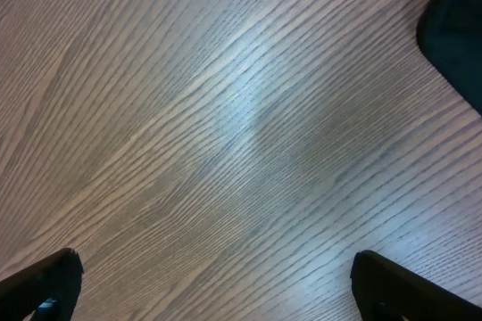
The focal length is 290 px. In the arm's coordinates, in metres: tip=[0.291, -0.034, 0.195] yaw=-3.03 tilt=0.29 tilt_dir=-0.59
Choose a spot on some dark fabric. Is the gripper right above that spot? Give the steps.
Dark fabric: at (461, 23)
Where the gripper would land: (262, 146)
Gap right in the picture ≈ 0.144 m
Gap up in the picture ≈ 0.106 m
Picture right, in the arm's axes = (cos(yaw), sin(yaw)) = (cos(-3.03), sin(-3.03)) = (-0.994, -0.111)
Picture up, in the arm's axes = (-sin(yaw), cos(yaw)) = (0.111, -0.994)
Move = gap right × picture right + gap up × picture up = 0.144 × (-0.994, -0.111) + 0.106 × (0.111, -0.994) = (-0.131, -0.121) m
Target = tip + move = (0.291, -0.034) + (-0.131, -0.121) = (0.160, -0.155) m
Length of the move = √((-0.131)² + (-0.121)²) = 0.178 m
Lined up (within 0.02 m)? 0.178 ≥ 0.02, so no
